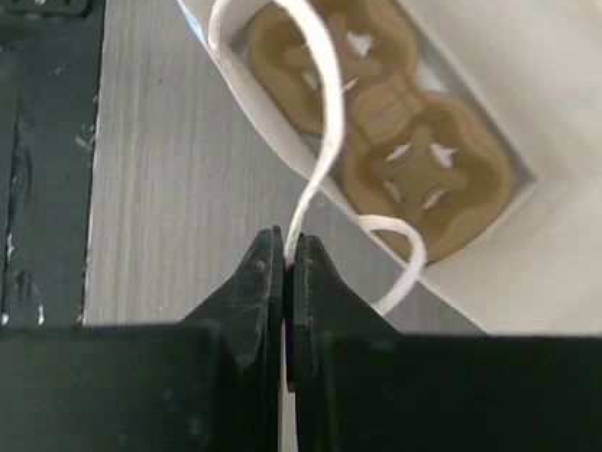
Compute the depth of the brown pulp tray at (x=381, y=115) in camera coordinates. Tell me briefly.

In this image, the depth of the brown pulp tray at (x=381, y=115) is roughly 14.3 inches.

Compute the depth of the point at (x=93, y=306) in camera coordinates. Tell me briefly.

In this image, the depth of the point at (x=93, y=306) is roughly 17.2 inches.

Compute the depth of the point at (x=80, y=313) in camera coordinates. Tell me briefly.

In this image, the depth of the point at (x=80, y=313) is roughly 17.2 inches.

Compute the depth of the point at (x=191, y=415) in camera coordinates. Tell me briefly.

In this image, the depth of the point at (x=191, y=415) is roughly 1.4 inches.

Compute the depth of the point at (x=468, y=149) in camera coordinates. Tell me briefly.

In this image, the depth of the point at (x=468, y=149) is roughly 14.1 inches.

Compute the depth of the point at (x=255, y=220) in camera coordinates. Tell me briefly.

In this image, the depth of the point at (x=255, y=220) is roughly 17.2 inches.

